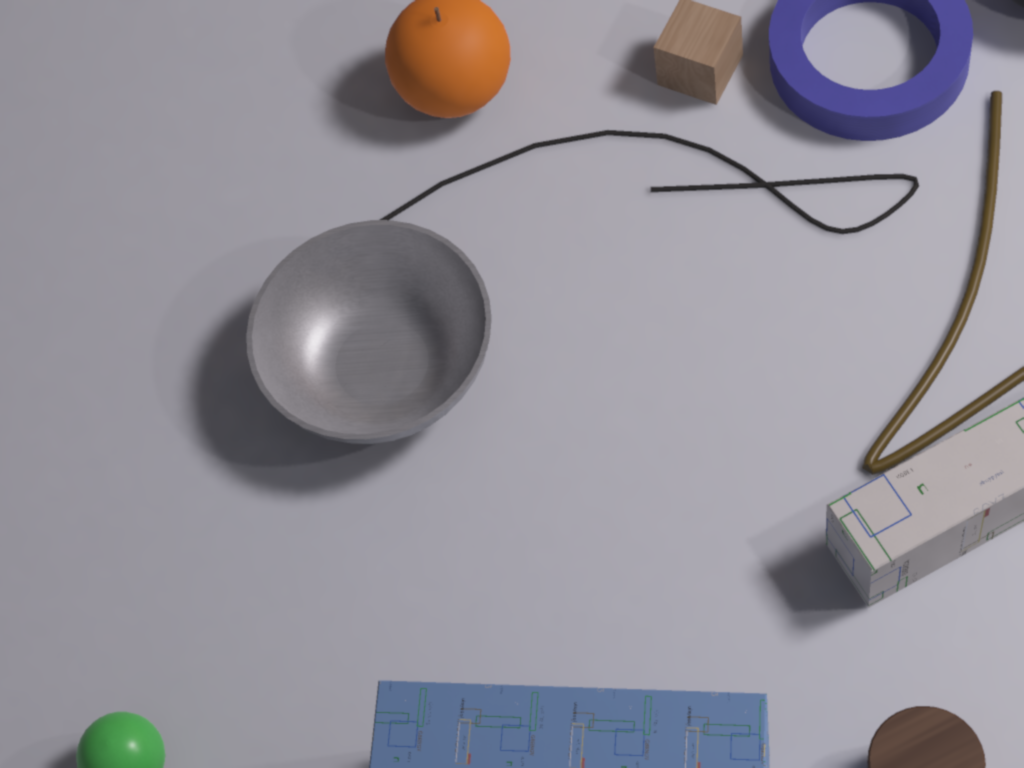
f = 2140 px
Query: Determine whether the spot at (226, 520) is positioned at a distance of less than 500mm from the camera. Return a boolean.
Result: False
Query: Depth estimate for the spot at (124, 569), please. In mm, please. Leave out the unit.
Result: 1113
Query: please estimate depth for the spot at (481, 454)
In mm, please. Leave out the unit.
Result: 1118
